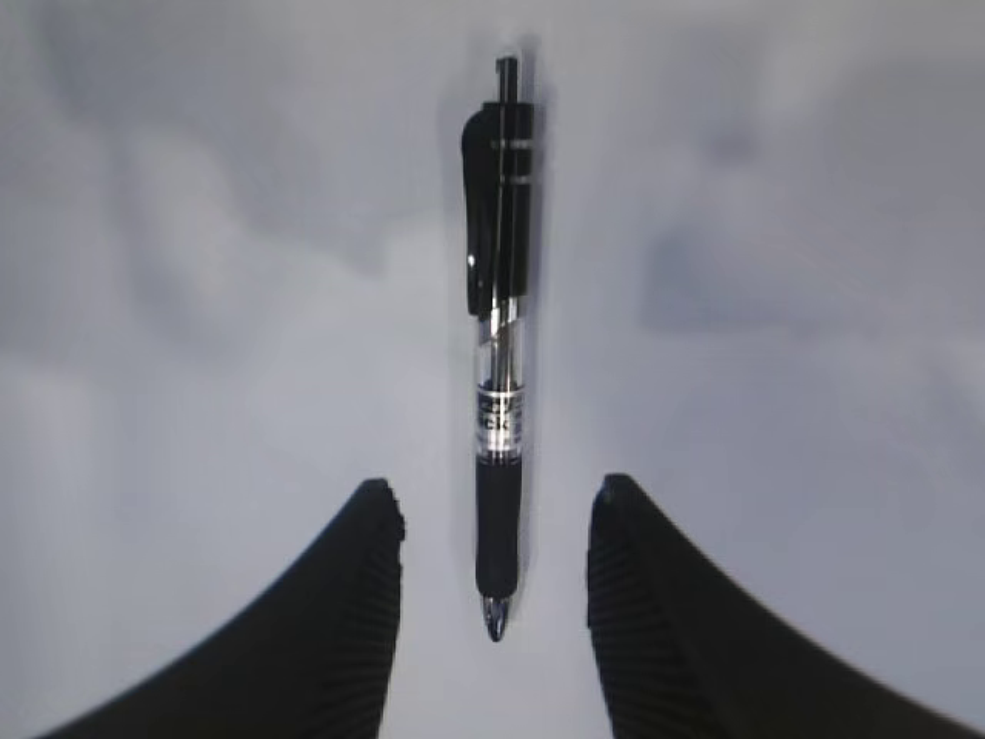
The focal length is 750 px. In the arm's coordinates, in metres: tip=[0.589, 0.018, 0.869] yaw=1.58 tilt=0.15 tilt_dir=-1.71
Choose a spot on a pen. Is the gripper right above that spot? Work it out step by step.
Pen: pixel (499, 402)
Going straight down, the gripper lands at: (525, 336)
Offset right in the image ~ -0.005 m
Offset up in the image ~ -0.015 m
Image right, in the arm's axes = (cos(yaw), sin(yaw)) = (cos(1.58), sin(1.58)) = (-0.009, 1.000)
Image up, in the arm's axes = (-sin(yaw), cos(yaw)) = (-1.000, -0.009)
Move = offset right * image right + offset up * image up = -0.005 * (-0.009, 1.000) + (-0.015) * (-1.000, -0.009) = (0.015, -0.005) m
Goal = tip + move = (0.589, 0.018) + (0.015, -0.005) = (0.604, 0.013) m
Distance to move = sqrt(0.015**2 + (-0.005)**2) = 0.016 m
Lined up (within 0.02 m)? 0.016 < 0.02, so yes
